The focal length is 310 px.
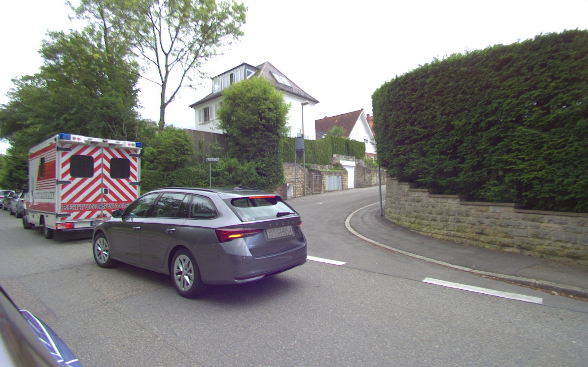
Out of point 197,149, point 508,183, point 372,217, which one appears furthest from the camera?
point 197,149

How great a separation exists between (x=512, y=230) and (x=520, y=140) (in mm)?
1727

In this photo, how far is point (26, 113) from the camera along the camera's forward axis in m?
22.6

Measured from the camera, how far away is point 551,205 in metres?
5.89

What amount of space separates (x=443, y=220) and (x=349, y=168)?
22.9 m

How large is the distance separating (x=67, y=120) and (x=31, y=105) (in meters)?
4.37

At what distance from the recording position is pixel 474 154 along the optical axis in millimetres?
6646

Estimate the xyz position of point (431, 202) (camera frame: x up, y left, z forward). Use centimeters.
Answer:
(-51, -372, 800)

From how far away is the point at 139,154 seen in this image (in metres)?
9.62

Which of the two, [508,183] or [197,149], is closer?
[508,183]

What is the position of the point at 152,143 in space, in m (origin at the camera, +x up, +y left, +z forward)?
(2.16, 7.73, 17.21)

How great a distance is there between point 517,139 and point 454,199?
6.18 feet

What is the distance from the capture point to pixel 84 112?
782 inches

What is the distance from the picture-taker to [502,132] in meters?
6.16

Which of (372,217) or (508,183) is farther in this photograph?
(372,217)

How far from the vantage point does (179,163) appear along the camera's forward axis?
16.8 meters

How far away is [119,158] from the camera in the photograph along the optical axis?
925cm

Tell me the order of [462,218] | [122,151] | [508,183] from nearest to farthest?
[508,183] → [462,218] → [122,151]

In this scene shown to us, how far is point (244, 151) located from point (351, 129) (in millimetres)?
25067

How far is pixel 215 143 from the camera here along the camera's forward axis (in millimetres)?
20178

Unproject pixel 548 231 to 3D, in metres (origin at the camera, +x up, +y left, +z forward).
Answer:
(-0.88, -4.71, 5.55)

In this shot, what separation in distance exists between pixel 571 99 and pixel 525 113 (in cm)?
68

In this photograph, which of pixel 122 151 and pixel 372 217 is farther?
pixel 372 217
